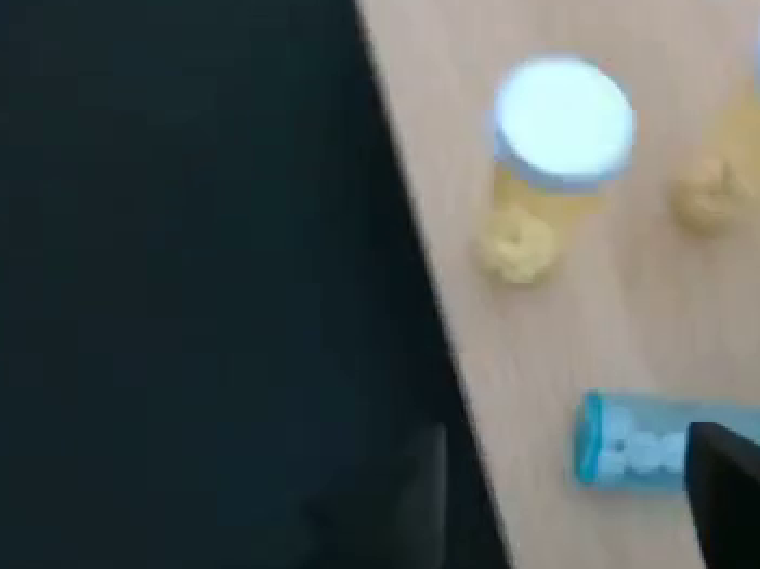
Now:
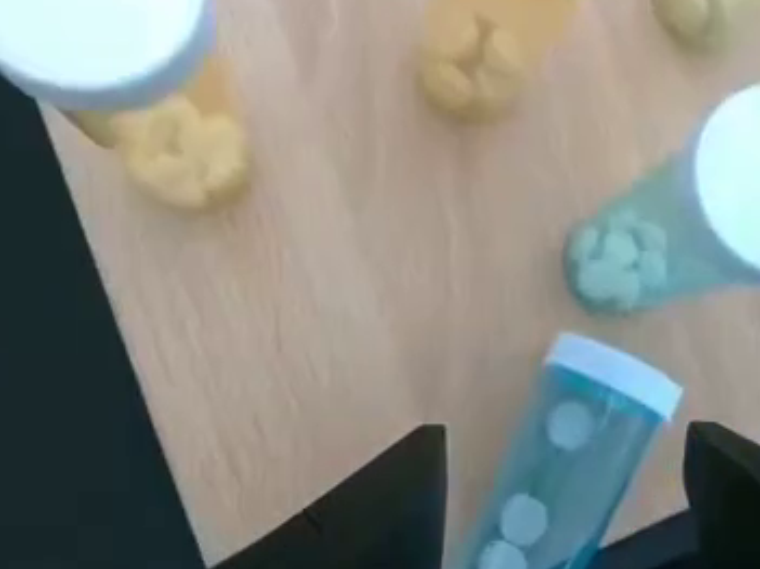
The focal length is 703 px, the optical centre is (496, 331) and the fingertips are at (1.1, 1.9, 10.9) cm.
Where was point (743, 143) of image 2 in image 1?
out of view
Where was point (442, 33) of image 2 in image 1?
[702, 171]
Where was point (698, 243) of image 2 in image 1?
out of view
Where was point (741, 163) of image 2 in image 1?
out of view
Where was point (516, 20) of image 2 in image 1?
out of view
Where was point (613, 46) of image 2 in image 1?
out of view
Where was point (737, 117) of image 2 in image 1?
out of view
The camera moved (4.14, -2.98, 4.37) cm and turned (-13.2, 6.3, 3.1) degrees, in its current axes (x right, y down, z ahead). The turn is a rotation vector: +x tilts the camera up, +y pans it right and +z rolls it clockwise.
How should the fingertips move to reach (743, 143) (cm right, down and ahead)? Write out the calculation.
Match in image 1: out of view, so can't triangulate
Depth ≈ 9.2 cm
Right of the camera = (x − centre x) × depth ÷ focal length = (743 − 496) × 9.2 ÷ 703 = 3.2 cm
Down from the camera = (y − centre y) × depth ÷ focal length = (143 − 331) × 9.2 ÷ 703 = -2.5 cm
From the fingertips = (right, down, depth) − fingertips = (3.2, -2.5, 9.2) − (1.1, 1.9, 10.9) = (2.1, -4.4, -1.7) cm
If I closed now, would that point be between the fingertips? no
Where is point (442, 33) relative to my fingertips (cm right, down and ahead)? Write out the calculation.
Match in image 1: (702, 171)
Lens distortion: small
Without the rotation = (702, 171) rotated by (13.2, -6.3, -3.1) degrees = (620, -15)
Disparity in x = 620 − 442 = 178 px
Pixels from centre = 620 − 496 = 124 px
Depth = (focal length × move right − pixels from centre × move ahead) ÷ disparity = (703 × 4.14 − 124 × 4.37) ÷ 178 = (2910.42 − 541.88) ÷ 178 = 2368.54 ÷ 178 = 13.3 cm
Right of the camera = (x − centre x) × depth ÷ focal length = (442 − 496) × 13.3 ÷ 703 = -1.0 cm
Down from the camera = (y − centre y) × depth ÷ focal length = (33 − 331) × 13.3 ÷ 703 = -5.6 cm
From the fingertips = (right, down, depth) − fingertips = (-1.0, -5.6, 13.3) − (1.1, 1.9, 10.9) = (-2.1, -7.5, 2.4) cm
If I closed now, would that point be between the fingertips? no
